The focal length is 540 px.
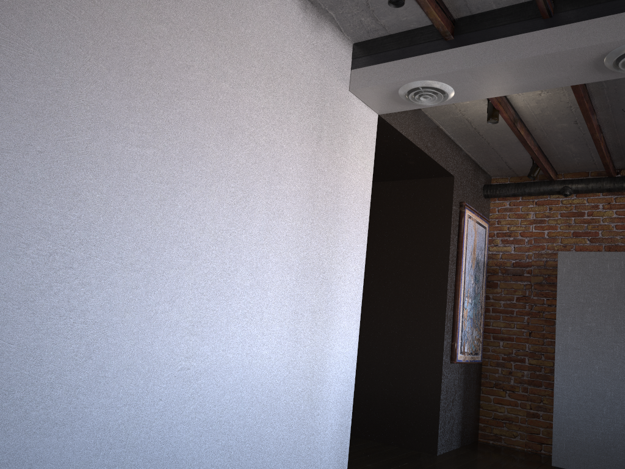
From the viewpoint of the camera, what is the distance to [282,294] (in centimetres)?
279

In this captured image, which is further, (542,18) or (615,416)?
(615,416)

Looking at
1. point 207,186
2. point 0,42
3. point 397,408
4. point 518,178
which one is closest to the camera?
point 0,42

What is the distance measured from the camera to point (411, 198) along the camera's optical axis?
16.7 ft

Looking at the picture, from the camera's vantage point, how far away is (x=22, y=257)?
170 cm

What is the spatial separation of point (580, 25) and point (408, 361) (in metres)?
3.08

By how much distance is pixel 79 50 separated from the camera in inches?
73.4

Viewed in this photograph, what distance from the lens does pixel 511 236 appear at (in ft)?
18.4

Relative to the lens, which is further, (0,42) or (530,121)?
(530,121)

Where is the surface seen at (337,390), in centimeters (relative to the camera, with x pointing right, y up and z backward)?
(15, -91, -323)

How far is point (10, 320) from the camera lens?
167cm

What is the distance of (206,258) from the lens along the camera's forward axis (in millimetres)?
2352

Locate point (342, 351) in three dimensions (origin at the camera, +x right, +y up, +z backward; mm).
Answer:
(183, -687, -3281)

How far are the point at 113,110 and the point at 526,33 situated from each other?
2.08 m

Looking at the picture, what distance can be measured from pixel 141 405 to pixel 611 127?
4.01 m

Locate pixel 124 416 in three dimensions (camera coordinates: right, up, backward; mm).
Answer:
(-695, -661, -2003)

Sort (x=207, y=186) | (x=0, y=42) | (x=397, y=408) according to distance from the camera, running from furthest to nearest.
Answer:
1. (x=397, y=408)
2. (x=207, y=186)
3. (x=0, y=42)

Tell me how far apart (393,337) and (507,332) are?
133 cm

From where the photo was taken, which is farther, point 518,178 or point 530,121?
point 518,178

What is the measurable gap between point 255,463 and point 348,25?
8.10 ft

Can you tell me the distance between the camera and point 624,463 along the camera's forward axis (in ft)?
13.5

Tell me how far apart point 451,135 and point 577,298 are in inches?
68.5

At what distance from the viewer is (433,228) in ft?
16.2
